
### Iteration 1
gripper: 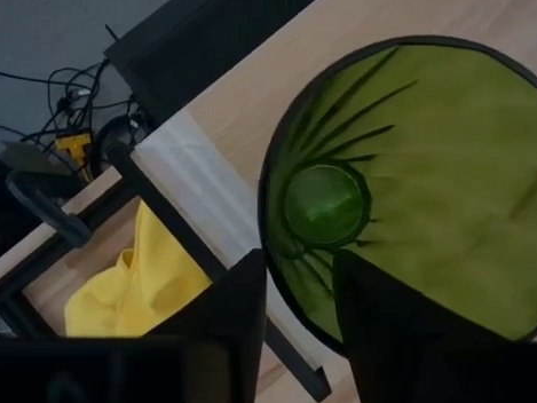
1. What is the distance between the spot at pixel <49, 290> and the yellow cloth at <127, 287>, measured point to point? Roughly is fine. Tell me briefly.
Close to 11 cm.

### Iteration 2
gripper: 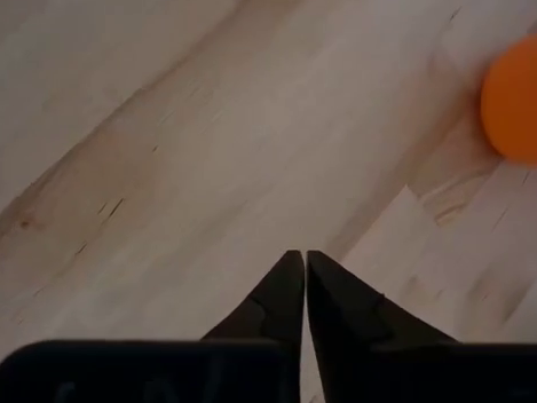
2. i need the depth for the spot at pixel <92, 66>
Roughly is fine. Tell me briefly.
Roughly 16 cm from the viewpoint.
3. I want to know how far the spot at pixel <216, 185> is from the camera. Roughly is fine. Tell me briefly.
Depth: 19 cm.
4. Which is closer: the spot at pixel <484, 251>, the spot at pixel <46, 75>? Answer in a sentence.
That's the spot at pixel <46, 75>.
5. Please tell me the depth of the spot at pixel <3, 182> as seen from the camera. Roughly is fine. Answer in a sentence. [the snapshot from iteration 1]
The camera is 92 cm from the spot at pixel <3, 182>.
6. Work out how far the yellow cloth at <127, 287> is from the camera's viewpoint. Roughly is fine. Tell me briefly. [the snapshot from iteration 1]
Depth: 36 cm.
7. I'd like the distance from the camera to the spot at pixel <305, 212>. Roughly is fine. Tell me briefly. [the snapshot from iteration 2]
Approximately 20 cm.
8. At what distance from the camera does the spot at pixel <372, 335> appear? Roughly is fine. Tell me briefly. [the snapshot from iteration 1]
About 8 cm.
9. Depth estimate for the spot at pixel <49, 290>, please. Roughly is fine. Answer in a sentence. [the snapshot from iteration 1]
That's 40 cm.
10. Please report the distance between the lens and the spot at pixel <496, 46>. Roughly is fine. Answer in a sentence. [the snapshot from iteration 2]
The camera is 24 cm from the spot at pixel <496, 46>.
